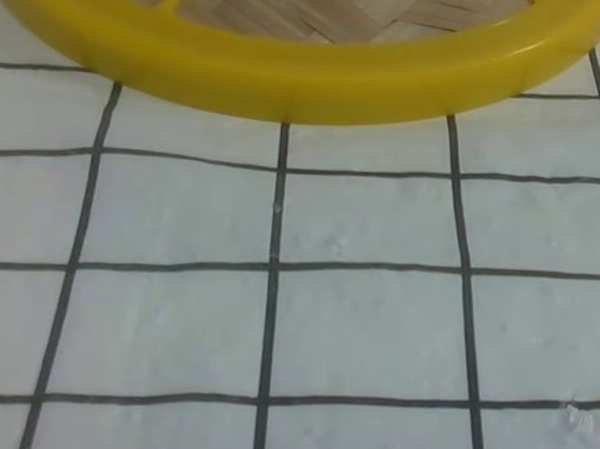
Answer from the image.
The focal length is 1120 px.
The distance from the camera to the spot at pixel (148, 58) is 313mm.
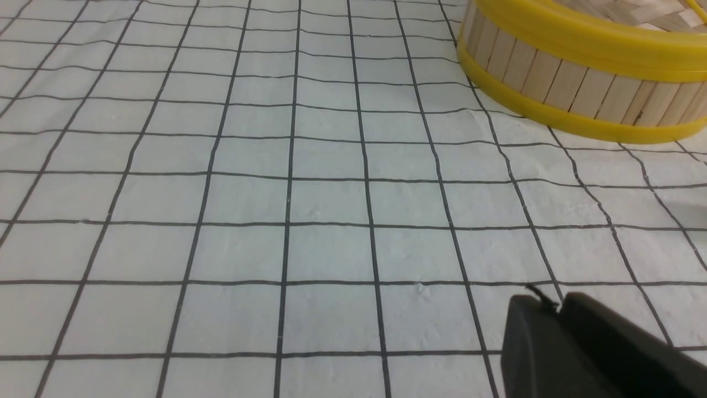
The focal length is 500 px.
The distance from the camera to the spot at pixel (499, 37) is 364mm.
